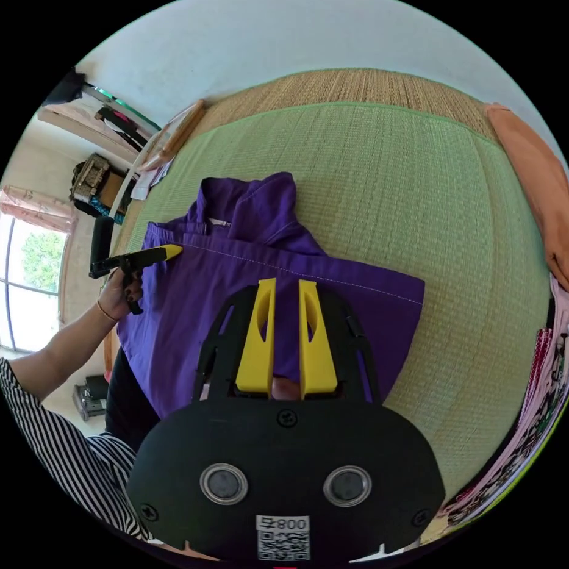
Prompt: For the log: distance between the surface at <296, 139> and the surface at <252, 207> in cm? Answer in a sentence.
Response: The 3D distance between the surface at <296, 139> and the surface at <252, 207> comes to 20.3 cm.

Prompt: For the surface at <410, 289> and the surface at <208, 314>, whose distance to the camera is larger? Answer in a sentence.
Response: Of the surface at <410, 289> and the surface at <208, 314>, the camera is farther from the surface at <208, 314>.

Prompt: Which one is less deep in the scene, the surface at <252, 207> or the surface at <220, 200>? Answer in a sentence.
Response: Of the surface at <252, 207> and the surface at <220, 200>, the camera is closer to the surface at <252, 207>.

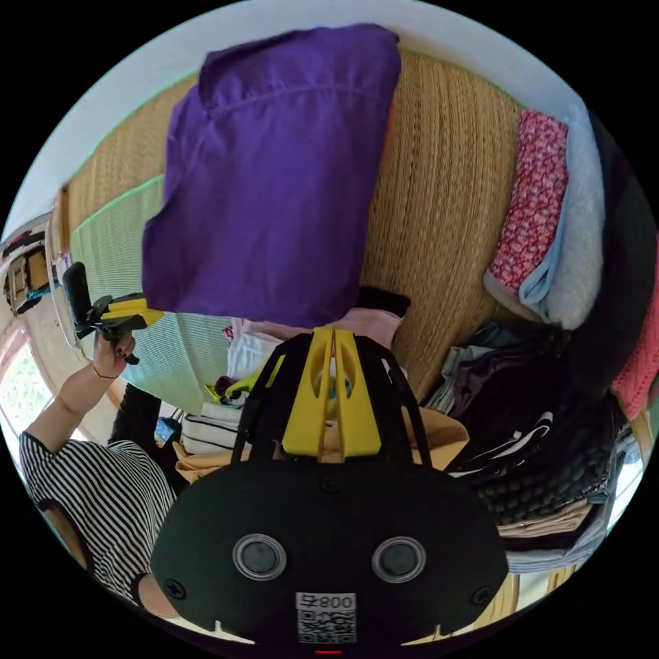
Prompt: For the log: distance between the surface at <478, 324> and the surface at <441, 223> in cm? Answer in a sentence.
Response: The 3D distance between the surface at <478, 324> and the surface at <441, 223> comes to 30.3 cm.

Prompt: For the surface at <185, 352> and the surface at <478, 321>, whose distance to the camera is larger? Answer in a sentence.
Response: Of the surface at <185, 352> and the surface at <478, 321>, the camera is farther from the surface at <185, 352>.

Prompt: Which one is less deep in the scene, the surface at <478, 324> or the surface at <441, 223>? Answer in a sentence.
Response: Of the surface at <478, 324> and the surface at <441, 223>, the camera is closer to the surface at <441, 223>.

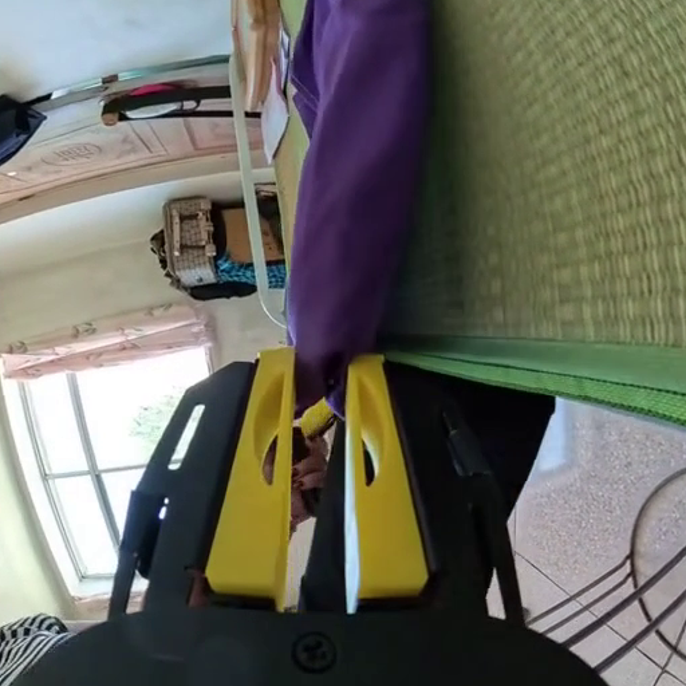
Prompt: For the log: distance between the surface at <529, 107> and the surface at <14, 245> in cm? Answer in a sentence.
Response: The 3D distance between the surface at <529, 107> and the surface at <14, 245> comes to 383.0 cm.

Prompt: For the surface at <97, 311> and the surface at <70, 189>, whose distance to the camera is larger? Answer in a sentence.
Response: Of the surface at <97, 311> and the surface at <70, 189>, the camera is farther from the surface at <97, 311>.

Prompt: Which one is less deep in the scene, the surface at <529, 107> or the surface at <14, 245>? Answer in a sentence.
Response: Of the surface at <529, 107> and the surface at <14, 245>, the camera is closer to the surface at <529, 107>.

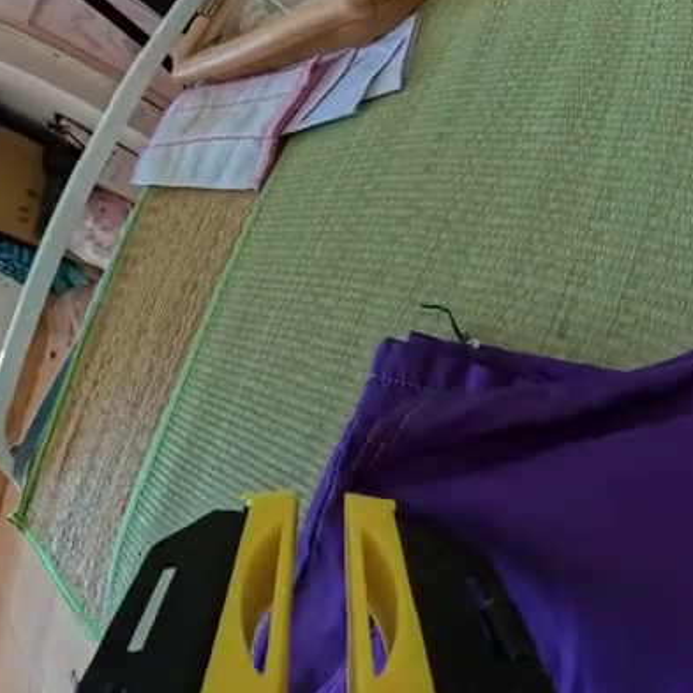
Prompt: For the log: distance between the surface at <267, 312> and the surface at <81, 528> in cm? Answer in a sentence.
Response: The 3D distance between the surface at <267, 312> and the surface at <81, 528> comes to 39.0 cm.

Prompt: For the surface at <6, 642> and the surface at <81, 528>, whose distance to the camera is larger? Answer in a sentence.
Response: Of the surface at <6, 642> and the surface at <81, 528>, the camera is farther from the surface at <6, 642>.

Prompt: Which one is less deep in the scene, the surface at <18, 632> or the surface at <200, 478>? Answer in a sentence.
Response: Of the surface at <18, 632> and the surface at <200, 478>, the camera is closer to the surface at <200, 478>.

